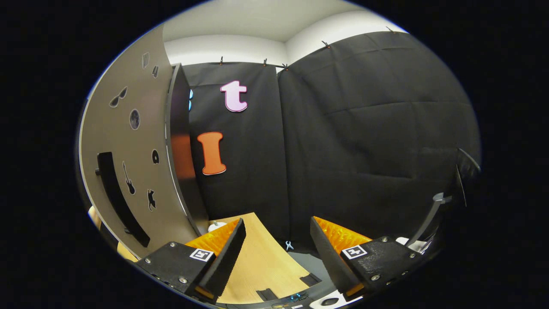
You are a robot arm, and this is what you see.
closest between point [273, 246] and point [223, 230]:
Point [223, 230]
closest between point [323, 99] and point [220, 192]:
Point [323, 99]
closest between point [273, 142] and point [315, 136]:
Point [315, 136]
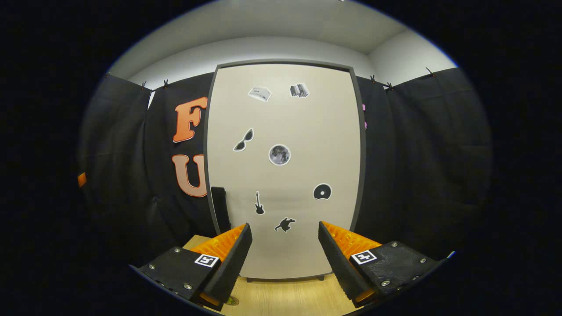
closest between point [201, 66] and the handle at [219, 206]:
The handle at [219, 206]
closest between point [197, 93] and the cabinet door at [286, 166]:
The cabinet door at [286, 166]
closest between point [342, 147] and point [363, 86]:
Point [342, 147]
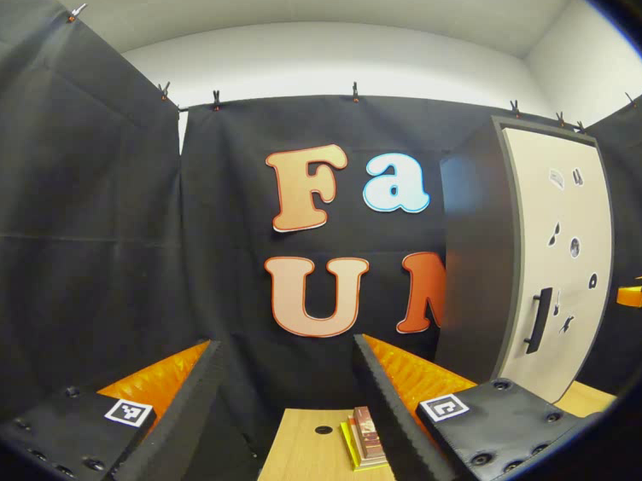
closest between point [487, 129] and point [189, 60]:
Point [487, 129]
closest between point [338, 270] and point [264, 41]:
Point [338, 270]
closest between point [466, 220] and point [255, 30]:
Point [466, 220]
